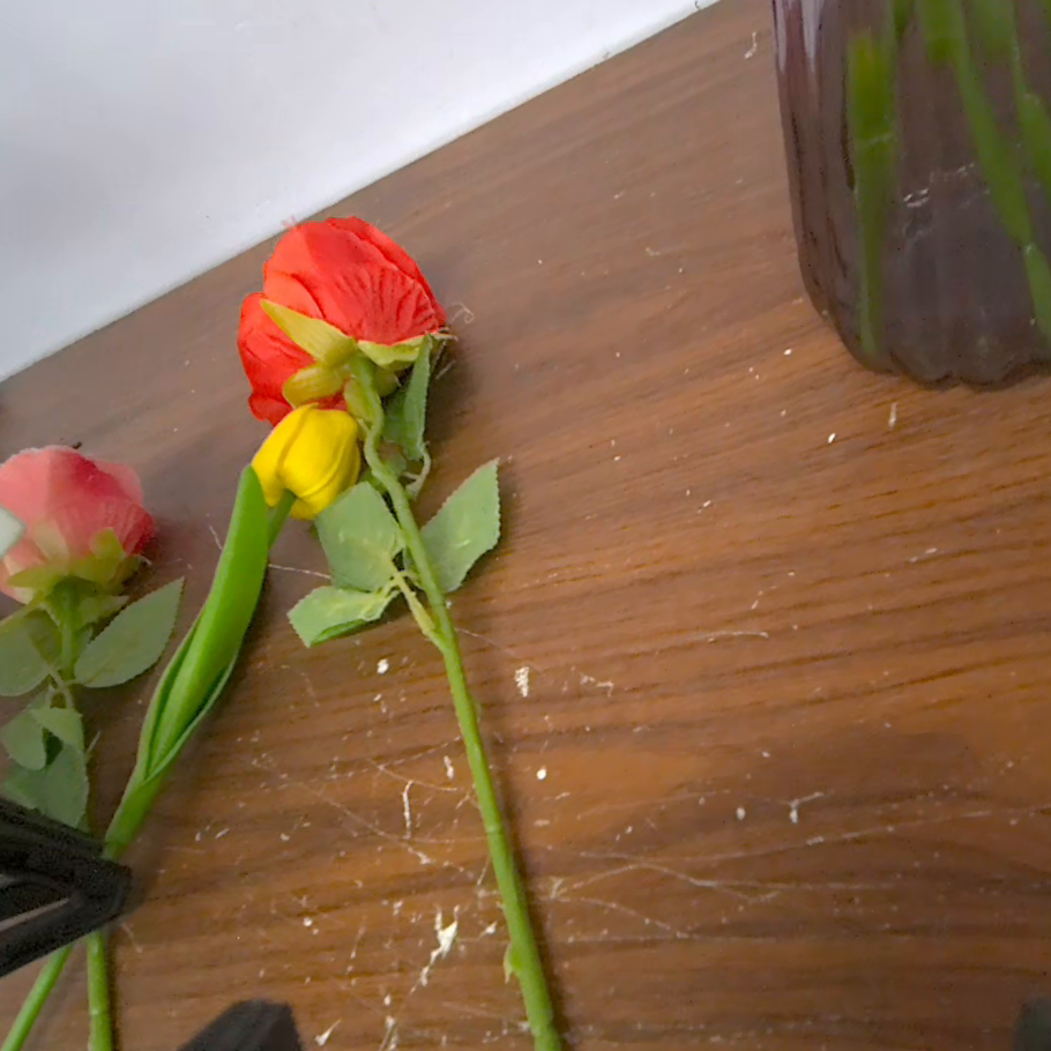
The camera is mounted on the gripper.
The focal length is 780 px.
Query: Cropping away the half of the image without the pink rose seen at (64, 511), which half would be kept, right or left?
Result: left
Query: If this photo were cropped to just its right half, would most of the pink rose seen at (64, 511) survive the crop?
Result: no
